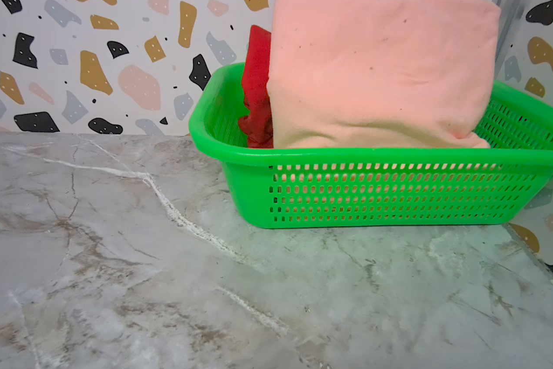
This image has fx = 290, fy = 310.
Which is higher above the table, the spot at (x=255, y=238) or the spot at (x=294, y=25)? the spot at (x=294, y=25)
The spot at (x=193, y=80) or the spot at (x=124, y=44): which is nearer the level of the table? the spot at (x=193, y=80)
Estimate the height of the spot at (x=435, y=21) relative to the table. 6.5 inches
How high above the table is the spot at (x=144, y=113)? 0.8 inches
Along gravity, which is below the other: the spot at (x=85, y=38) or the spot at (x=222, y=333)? the spot at (x=222, y=333)
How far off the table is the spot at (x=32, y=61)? 3.3 inches
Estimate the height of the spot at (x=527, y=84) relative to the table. 4.0 inches
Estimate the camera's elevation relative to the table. 7.6 inches
